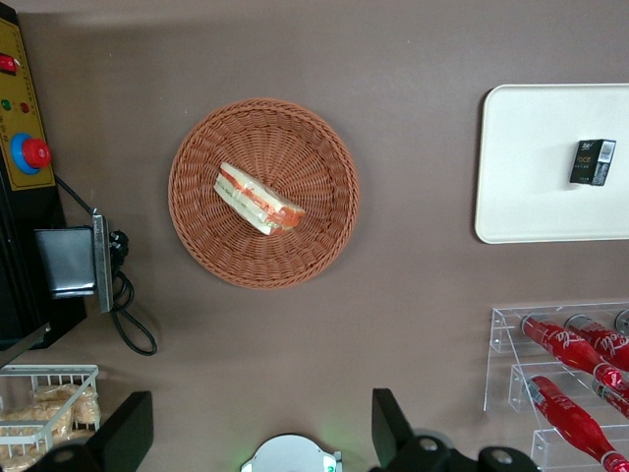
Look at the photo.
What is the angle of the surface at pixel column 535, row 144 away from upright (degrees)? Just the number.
90

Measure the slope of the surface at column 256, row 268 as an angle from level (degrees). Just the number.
48

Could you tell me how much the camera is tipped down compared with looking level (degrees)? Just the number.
77

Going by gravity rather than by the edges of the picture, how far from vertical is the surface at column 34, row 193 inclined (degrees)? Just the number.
4

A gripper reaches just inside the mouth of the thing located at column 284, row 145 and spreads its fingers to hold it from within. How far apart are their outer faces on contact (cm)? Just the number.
27.4

